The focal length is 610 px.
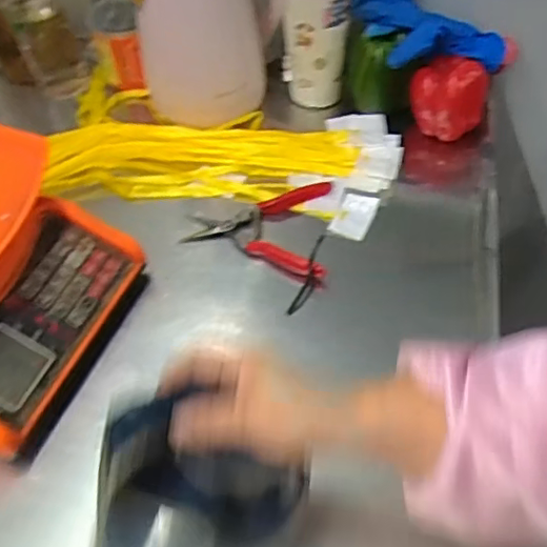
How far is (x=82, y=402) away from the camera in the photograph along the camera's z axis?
0.57 metres

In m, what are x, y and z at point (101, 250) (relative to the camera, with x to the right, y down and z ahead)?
(-0.166, -0.020, 0.617)

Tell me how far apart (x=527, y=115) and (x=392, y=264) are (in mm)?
346

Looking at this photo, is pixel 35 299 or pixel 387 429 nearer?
pixel 387 429

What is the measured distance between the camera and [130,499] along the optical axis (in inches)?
15.85

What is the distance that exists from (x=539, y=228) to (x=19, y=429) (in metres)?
0.83

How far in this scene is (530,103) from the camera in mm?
811

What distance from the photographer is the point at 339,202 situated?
701 millimetres

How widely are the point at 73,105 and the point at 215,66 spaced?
22.9 centimetres

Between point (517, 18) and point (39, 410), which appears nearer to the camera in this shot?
point (39, 410)

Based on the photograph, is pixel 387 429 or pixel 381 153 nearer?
pixel 387 429

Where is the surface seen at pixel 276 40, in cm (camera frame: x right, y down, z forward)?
(0.6, -29.5, 80.9)

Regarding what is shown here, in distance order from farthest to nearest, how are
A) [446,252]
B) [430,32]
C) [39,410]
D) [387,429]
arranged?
[446,252] → [430,32] → [39,410] → [387,429]

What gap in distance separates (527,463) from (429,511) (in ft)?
0.24

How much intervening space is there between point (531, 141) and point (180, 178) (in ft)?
1.65

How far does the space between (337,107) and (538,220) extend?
41.9 centimetres

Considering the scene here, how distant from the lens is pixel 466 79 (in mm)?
703

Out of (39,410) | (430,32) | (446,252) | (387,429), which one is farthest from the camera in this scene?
(446,252)

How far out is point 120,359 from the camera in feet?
1.97

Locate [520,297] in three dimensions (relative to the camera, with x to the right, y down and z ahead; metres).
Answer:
(0.463, 0.045, 1.115)

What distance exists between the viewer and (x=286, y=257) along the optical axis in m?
0.64

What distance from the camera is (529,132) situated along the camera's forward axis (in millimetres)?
852

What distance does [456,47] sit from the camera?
0.71m
